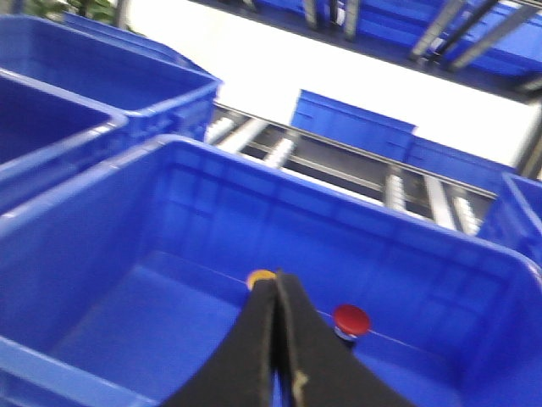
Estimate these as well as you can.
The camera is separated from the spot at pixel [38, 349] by 35.1 cm.
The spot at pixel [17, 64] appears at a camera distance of 81.5 cm.
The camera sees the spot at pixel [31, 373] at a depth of 19.2 cm.
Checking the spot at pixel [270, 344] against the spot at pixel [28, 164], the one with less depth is the spot at pixel [270, 344].
